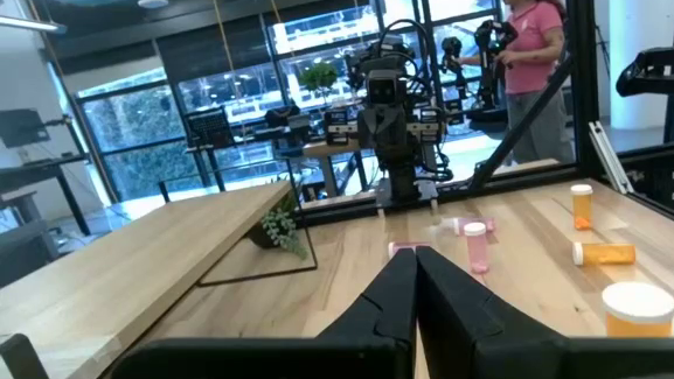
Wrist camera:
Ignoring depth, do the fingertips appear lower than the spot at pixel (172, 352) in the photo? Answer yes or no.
No.

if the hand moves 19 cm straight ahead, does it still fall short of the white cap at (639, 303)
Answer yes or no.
No

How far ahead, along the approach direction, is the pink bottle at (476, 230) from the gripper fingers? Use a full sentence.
To be level with the pink bottle at (476, 230), the gripper must still advance 0.328 m.

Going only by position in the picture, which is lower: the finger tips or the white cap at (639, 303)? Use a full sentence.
In the picture, the white cap at (639, 303) appears lower than the finger tips.

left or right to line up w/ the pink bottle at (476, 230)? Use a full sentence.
From the hand's current position, the pink bottle at (476, 230) is to the right.

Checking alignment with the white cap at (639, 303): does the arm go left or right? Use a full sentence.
The side of the gripper that the white cap at (639, 303) is on is the right.

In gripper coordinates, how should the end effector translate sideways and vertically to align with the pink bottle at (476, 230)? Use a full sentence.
The sideways and vertical offset from the gripper's axis to the pink bottle at (476, 230) is 0.109 m to the right and 0.140 m down.

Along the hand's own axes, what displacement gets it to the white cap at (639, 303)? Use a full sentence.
In the end effector's own frame, reaching the white cap at (639, 303) takes a move of 0.180 m to the right, 0.110 m down and 0.134 m forward.

